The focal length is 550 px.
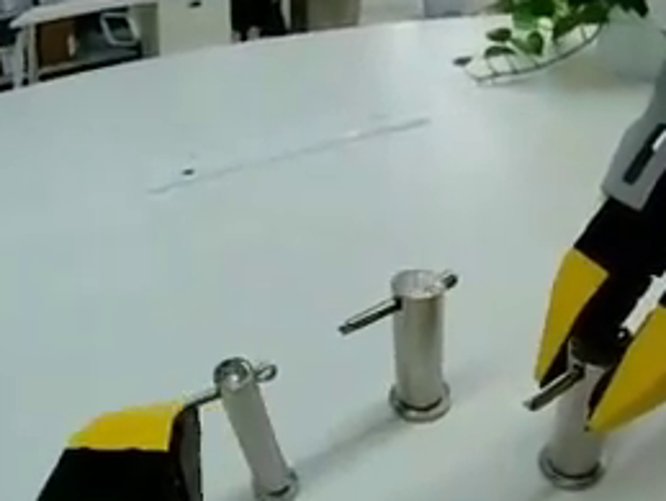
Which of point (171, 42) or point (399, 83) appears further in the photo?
point (171, 42)

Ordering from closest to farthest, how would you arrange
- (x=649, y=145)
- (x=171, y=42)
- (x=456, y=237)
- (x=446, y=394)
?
(x=649, y=145) → (x=446, y=394) → (x=456, y=237) → (x=171, y=42)

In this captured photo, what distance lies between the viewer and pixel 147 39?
307.9 cm

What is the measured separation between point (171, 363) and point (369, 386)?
99 millimetres

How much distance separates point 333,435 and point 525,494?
0.263 ft

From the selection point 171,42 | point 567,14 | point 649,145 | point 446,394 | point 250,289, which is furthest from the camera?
point 171,42

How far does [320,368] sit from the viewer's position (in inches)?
9.93

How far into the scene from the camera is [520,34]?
0.67 metres

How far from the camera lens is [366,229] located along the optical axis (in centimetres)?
36.1

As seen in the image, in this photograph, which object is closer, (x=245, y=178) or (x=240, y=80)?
(x=245, y=178)

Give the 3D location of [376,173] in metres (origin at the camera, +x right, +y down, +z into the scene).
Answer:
(0.035, -0.062, 0.439)

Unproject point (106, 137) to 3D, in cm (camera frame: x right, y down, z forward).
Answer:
(-25.6, -11.2, 55.7)

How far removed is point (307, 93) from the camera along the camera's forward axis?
0.66m

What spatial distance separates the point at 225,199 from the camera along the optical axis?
0.41m

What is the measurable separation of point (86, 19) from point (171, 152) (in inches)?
168.55

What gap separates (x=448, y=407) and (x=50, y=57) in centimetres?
480.4

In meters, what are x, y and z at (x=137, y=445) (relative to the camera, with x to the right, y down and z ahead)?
(-0.039, 0.037, 0.095)

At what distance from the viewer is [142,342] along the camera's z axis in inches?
10.82

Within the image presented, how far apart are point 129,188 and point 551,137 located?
1.292 ft

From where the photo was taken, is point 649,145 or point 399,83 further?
point 399,83

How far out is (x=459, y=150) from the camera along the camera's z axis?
0.47m

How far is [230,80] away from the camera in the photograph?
73.5cm

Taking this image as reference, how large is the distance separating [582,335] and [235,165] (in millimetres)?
361
